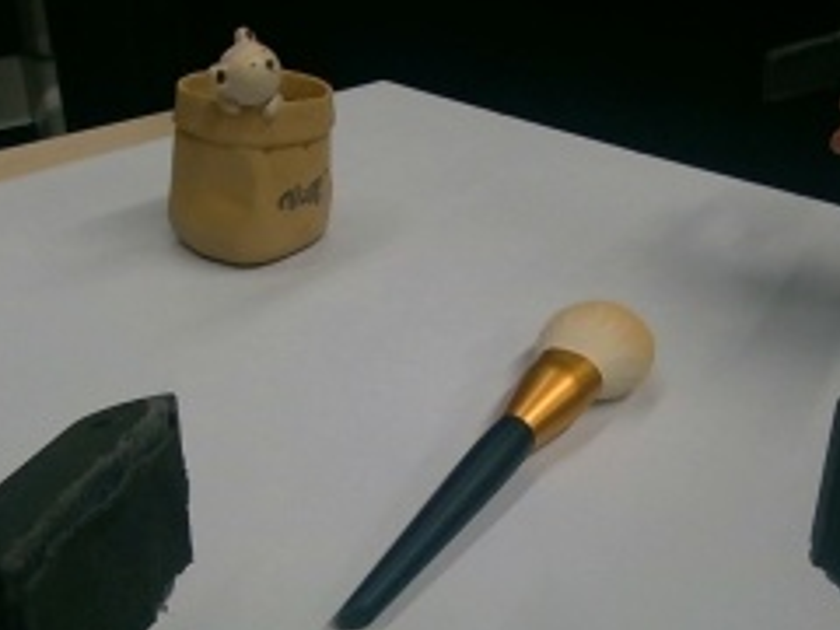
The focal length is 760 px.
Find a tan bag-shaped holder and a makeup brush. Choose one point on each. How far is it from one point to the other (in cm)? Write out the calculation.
Tan bag-shaped holder: at (250, 159), depth ≈ 34.7 cm
Makeup brush: at (596, 341), depth ≈ 30.2 cm
Difference in the image plane ≈ 17.2 cm
Depth difference = 34.7 - 30.2 = 4.5 cm
Straight-line distance = √(difference in the image plane² + depth difference²) = √(17.2² + 4.5²) = 17.8 cm
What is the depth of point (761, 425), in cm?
32.0
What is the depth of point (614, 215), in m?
0.492
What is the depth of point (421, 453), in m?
0.278
